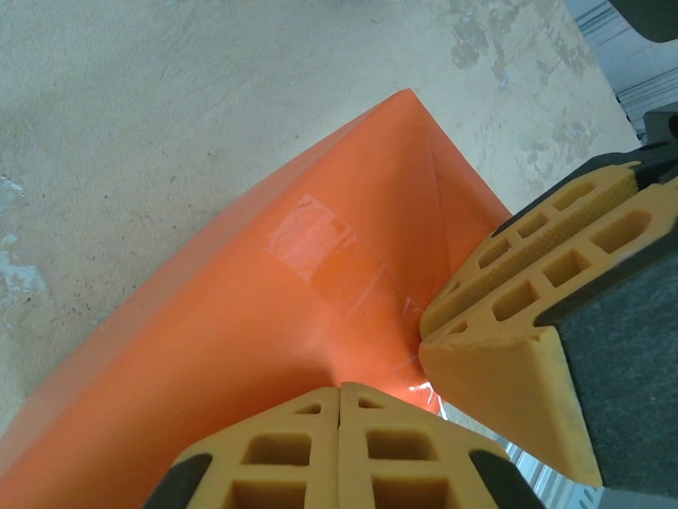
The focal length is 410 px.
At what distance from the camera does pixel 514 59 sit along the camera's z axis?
0.405 meters

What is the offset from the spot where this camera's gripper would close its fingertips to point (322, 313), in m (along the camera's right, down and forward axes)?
(-0.004, -0.020, 0.000)

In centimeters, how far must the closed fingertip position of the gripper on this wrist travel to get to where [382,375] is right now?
1.3

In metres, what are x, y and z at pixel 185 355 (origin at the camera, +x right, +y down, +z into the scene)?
(-0.029, 0.020, 0.080)

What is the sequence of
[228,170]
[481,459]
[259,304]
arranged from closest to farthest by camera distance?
[481,459]
[259,304]
[228,170]

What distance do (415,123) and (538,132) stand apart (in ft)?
1.152

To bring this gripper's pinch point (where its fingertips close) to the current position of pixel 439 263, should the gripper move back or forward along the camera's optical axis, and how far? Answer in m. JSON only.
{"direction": "forward", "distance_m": 0.020}

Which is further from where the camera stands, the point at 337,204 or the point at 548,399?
the point at 337,204

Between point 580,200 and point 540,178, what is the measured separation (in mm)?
337

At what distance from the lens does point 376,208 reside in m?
0.106

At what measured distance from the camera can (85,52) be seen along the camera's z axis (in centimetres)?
21.7

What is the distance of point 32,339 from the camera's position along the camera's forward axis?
0.625ft

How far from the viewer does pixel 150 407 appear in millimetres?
76

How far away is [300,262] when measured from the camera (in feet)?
0.306

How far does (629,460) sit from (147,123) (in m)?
0.246

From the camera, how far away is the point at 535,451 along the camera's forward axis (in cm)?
8.1

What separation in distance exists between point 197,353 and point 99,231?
0.532 feet

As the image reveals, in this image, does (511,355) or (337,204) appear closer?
(511,355)

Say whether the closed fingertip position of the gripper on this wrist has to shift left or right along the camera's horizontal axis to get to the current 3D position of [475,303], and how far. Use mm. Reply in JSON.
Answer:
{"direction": "right", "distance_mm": 32}

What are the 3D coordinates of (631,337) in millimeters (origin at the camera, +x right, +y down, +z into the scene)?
(48, 14, 66)

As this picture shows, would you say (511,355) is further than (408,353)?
No

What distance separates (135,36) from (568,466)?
0.273 meters

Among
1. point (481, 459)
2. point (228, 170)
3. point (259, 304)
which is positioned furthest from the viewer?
point (228, 170)

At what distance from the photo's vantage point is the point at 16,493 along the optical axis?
0.222ft

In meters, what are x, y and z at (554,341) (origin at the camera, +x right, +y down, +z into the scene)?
(0.037, 0.015, 0.069)

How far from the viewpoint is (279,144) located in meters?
0.267

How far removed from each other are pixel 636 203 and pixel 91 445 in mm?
111
